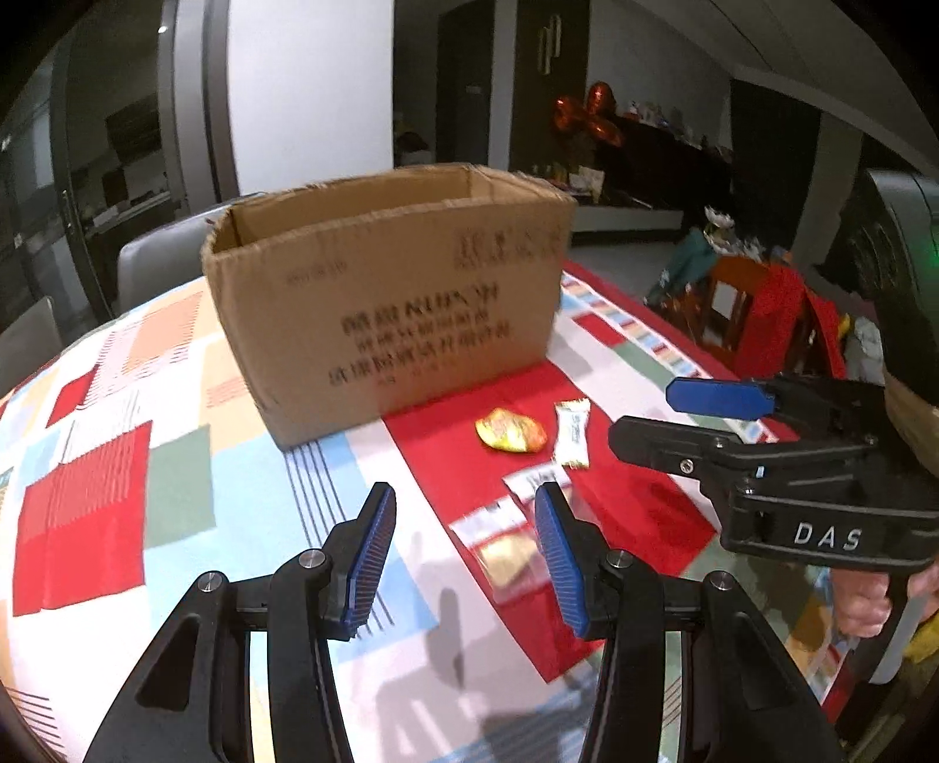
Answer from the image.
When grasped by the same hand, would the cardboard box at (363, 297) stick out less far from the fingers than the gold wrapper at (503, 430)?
No.
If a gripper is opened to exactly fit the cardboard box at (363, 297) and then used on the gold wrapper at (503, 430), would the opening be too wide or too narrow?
Too wide.
